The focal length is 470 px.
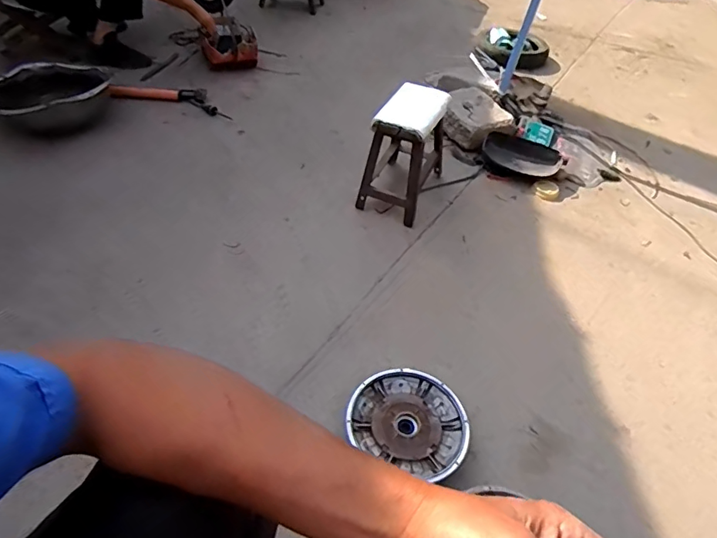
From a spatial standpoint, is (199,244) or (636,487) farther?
(199,244)

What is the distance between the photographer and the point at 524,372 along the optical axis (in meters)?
0.91

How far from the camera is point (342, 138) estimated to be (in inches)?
54.89

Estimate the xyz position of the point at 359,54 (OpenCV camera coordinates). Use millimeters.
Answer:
(4, -803, 1748)

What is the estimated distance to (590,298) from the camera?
1.06m

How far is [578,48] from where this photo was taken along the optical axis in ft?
6.60

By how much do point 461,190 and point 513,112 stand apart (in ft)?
1.29

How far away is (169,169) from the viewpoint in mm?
1242

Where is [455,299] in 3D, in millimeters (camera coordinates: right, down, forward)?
(215, 68, 1030)

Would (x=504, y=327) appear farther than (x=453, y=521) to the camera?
Yes

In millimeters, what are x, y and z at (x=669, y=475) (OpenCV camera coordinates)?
(538, 357, 806)

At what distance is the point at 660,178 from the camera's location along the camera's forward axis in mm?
1404

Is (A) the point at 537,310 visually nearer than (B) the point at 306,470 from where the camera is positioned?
No

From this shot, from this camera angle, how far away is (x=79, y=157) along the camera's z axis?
1249 mm

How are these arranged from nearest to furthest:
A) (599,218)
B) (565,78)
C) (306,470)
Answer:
(306,470)
(599,218)
(565,78)

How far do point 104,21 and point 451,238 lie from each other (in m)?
1.40

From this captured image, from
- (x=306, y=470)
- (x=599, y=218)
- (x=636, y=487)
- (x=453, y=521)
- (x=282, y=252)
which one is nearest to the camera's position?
(x=453, y=521)

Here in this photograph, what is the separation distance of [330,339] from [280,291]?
0.17 m

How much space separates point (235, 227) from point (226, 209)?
8.4 cm

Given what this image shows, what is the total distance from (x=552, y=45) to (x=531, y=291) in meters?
1.44

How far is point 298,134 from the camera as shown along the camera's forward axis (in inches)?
54.91

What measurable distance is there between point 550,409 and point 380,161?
27.74 inches

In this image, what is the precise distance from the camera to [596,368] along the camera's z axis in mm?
935
